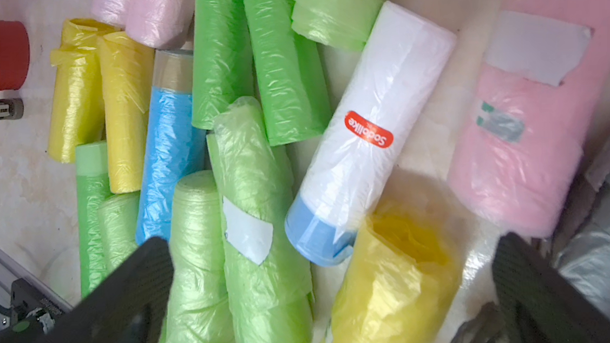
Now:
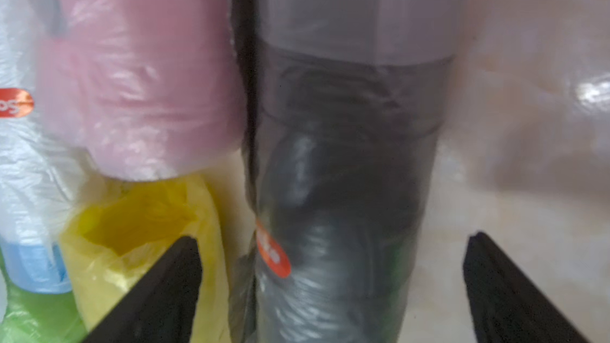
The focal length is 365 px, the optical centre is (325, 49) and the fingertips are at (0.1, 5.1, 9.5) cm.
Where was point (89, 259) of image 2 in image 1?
[395, 254]
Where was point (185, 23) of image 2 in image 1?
[571, 162]
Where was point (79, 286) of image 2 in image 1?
[371, 268]
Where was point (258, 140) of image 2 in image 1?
[578, 239]
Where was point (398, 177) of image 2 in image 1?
out of view
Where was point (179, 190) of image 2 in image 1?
[426, 234]
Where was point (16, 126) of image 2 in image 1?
[375, 152]
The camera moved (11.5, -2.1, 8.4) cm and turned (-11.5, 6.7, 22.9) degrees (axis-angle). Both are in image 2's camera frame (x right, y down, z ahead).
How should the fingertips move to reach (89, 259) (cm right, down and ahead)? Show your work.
In image 1: (395, 254)
Lens distortion: small
Without the rotation = (395, 254) rotated by (11.5, -6.7, -22.9) degrees = (402, 134)
Parallax in x = 402 - 89 = 313 px
Pixels from centre = 402 - 325 = 77 px
Depth = (focal length * move right - pixels from centre * move ahead) / parallax = (365 * 11.5 - 77 * 8.4) / 313 = (4197.5 - 646.8) / 313 = 3550.7 / 313 = 11.3 cm
Right of the camera ≈ -7.3 cm
Down from the camera ≈ 6.1 cm
Offset = (right, down, depth) - fingertips = (-7.3, 6.1, 11.3) - (0.1, 5.1, 9.5) = (-7.4, 1.0, 1.8) cm
Between the fingers? no
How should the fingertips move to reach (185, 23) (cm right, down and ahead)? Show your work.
In image 1: (571, 162)
Lens distortion: small
Without the rotation = (571, 162) rotated by (11.5, -6.7, -22.9) degrees = (519, -4)
Parallax in x = 519 - 185 = 334 px
Pixels from centre = 519 - 325 = 194 px
Depth = (focal length * move right - pixels from centre * move ahead) / parallax = (365 * 11.5 - 194 * 8.4) / 334 = (4197.5 - 1629.6) / 334 = 2567.9 / 334 = 7.7 cm
Right of the camera = (x - centre x) * depth / focal length = (185 - 325) * 7.7 / 365 = -3.0 cm
Down from the camera = (y - centre y) * depth / focal length = (23 - 49) * 7.7 / 365 = -0.5 cm
Offset = (right, down, depth) - fingertips = (-3.0, -0.5, 7.7) - (0.1, 5.1, 9.5) = (-3.1, -5.6, -1.8) cm
Between the fingers? no
